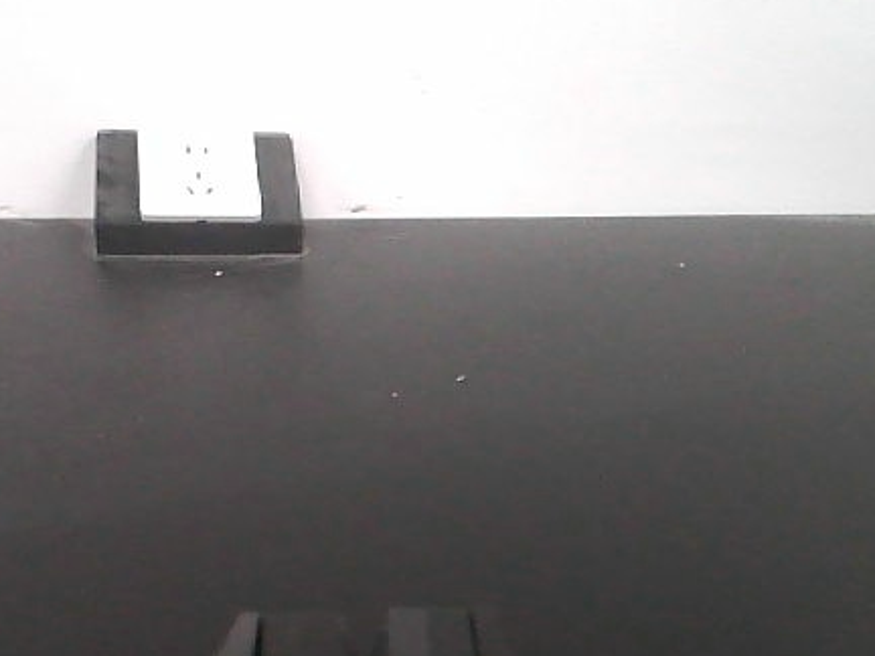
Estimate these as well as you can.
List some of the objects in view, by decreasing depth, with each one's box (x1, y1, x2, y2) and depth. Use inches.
- white power outlet: [138, 128, 261, 221], 28.8 in
- black U-shaped bracket: [93, 130, 304, 257], 27.9 in

